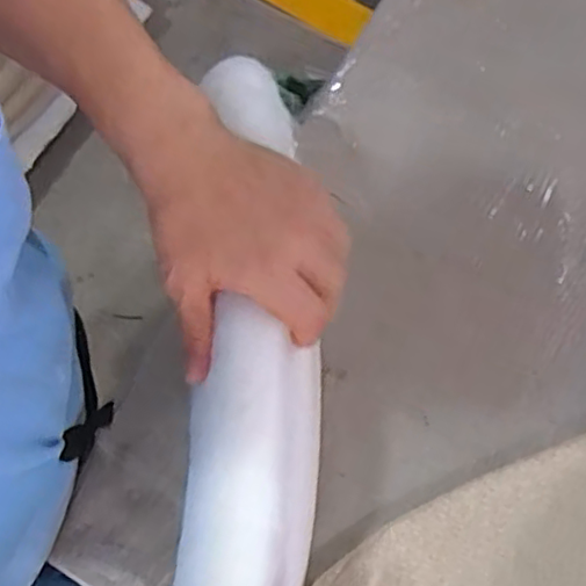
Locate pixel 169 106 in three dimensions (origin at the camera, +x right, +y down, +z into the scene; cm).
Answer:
(-7.0, -10.4, 41.7)

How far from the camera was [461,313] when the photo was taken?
0.69m

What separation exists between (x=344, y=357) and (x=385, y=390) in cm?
4.8

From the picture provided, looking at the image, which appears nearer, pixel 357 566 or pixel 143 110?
pixel 143 110

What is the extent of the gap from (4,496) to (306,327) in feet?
0.67

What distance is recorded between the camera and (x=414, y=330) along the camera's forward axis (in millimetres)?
680

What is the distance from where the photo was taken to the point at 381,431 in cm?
63.8

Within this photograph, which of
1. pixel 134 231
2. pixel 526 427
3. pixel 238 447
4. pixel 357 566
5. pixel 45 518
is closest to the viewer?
pixel 238 447

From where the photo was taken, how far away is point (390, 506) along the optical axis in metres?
0.61

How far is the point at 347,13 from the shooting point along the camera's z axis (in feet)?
5.48

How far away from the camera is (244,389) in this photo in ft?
1.35

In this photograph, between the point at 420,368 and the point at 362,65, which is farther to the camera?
the point at 362,65

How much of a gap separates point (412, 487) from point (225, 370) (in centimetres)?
27.5

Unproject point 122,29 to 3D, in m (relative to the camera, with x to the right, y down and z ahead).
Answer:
(-0.095, -0.144, 0.410)

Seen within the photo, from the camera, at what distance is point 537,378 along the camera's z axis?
2.183 feet

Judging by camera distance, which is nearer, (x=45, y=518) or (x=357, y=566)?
(x=45, y=518)

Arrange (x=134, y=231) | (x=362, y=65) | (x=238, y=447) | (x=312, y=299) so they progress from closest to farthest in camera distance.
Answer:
(x=238, y=447), (x=312, y=299), (x=362, y=65), (x=134, y=231)

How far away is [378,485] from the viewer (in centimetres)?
61.7

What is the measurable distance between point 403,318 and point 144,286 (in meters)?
0.86

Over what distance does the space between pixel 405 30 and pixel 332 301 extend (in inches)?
16.26

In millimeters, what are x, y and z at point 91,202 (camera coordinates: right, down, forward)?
(-406, -179, 1445)

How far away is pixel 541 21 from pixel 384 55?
0.18m

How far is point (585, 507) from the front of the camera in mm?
625
